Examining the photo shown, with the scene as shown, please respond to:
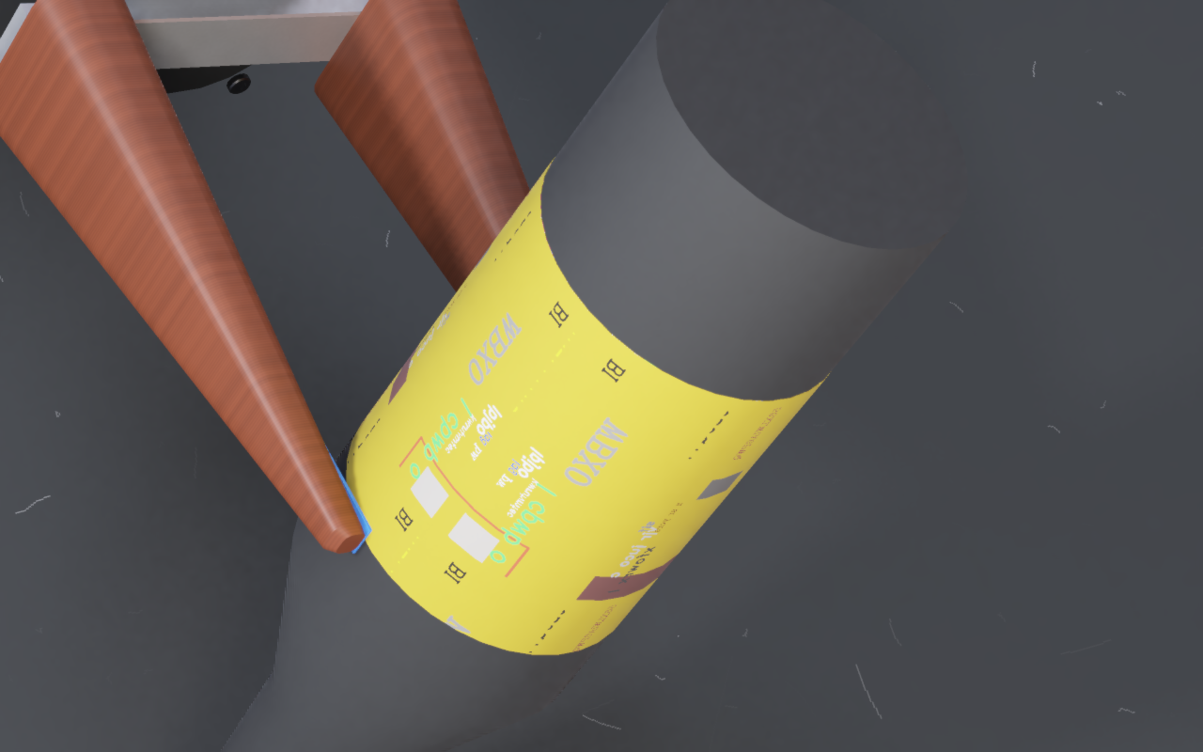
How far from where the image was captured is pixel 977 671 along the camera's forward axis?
82.4 cm

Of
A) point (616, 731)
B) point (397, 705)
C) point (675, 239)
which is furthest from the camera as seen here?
point (616, 731)

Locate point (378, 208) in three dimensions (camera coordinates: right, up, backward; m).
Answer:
(-0.052, 0.039, -0.872)

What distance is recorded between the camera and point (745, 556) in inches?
32.89

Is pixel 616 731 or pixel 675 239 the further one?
pixel 616 731

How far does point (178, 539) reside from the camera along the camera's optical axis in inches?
32.88

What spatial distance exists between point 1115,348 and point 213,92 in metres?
0.219

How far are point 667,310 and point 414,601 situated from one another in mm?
87

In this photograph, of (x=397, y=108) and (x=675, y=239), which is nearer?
(x=675, y=239)

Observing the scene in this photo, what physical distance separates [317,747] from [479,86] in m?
0.136

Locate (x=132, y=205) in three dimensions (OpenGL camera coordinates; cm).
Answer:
(-8.6, 3.1, -69.1)

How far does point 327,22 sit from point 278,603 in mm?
143

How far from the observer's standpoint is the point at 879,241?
607 millimetres

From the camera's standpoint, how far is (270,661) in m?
0.823

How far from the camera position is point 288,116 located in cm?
88.2

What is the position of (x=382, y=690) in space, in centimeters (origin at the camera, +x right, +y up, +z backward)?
(-4.0, -5.7, -68.4)

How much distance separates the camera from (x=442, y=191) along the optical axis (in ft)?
2.440

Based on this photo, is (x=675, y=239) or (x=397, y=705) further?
(x=397, y=705)

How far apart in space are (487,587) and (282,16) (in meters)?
0.143

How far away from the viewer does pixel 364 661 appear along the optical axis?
2.239 ft

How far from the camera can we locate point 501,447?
64.5 cm

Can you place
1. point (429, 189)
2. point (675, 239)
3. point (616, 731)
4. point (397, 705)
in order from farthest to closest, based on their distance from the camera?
point (616, 731) → point (429, 189) → point (397, 705) → point (675, 239)

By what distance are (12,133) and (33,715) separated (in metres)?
0.159
